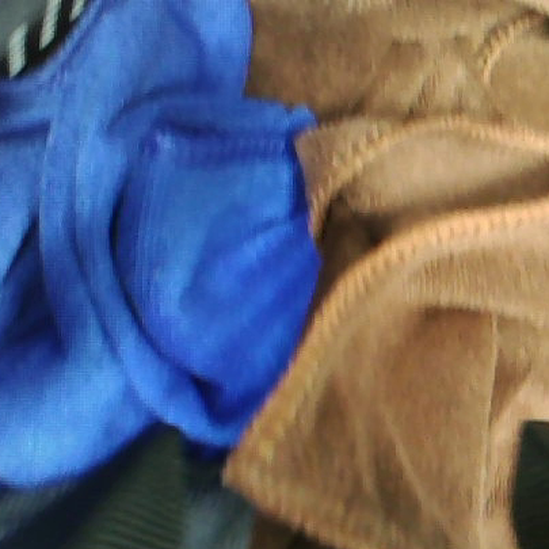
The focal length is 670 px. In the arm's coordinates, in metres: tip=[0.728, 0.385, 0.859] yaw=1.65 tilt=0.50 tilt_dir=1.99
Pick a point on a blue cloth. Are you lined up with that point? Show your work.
Blue cloth: pixel (118, 258)
Going straight down, the gripper lands at: (345, 471)
Error right in the picture ≈ -0.029 m
Error up in the picture ≈ 0.033 m
Picture right, in the arm's axes = (cos(yaw), sin(yaw)) = (cos(1.65), sin(1.65)) = (-0.079, 0.997)
Picture up, in the arm's axes = (-sin(yaw), cos(yaw)) = (-0.997, -0.079)
Move = error right × picture right + error up × picture up = -0.029 × (-0.079, 0.997) + 0.033 × (-0.997, -0.079) = (-0.031, -0.032) m
Target = tip + move = (0.728, 0.385) + (-0.031, -0.032) = (0.697, 0.353) m
Distance to move = √((-0.031)² + (-0.032)²) = 0.045 m
Lined up (within 0.02 m)? 0.045 ≥ 0.02, so no
